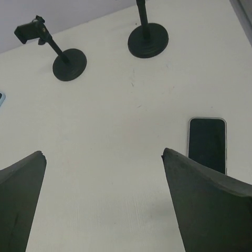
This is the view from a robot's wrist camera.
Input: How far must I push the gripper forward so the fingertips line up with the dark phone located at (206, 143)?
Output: 170 mm
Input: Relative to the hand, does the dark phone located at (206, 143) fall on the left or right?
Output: right
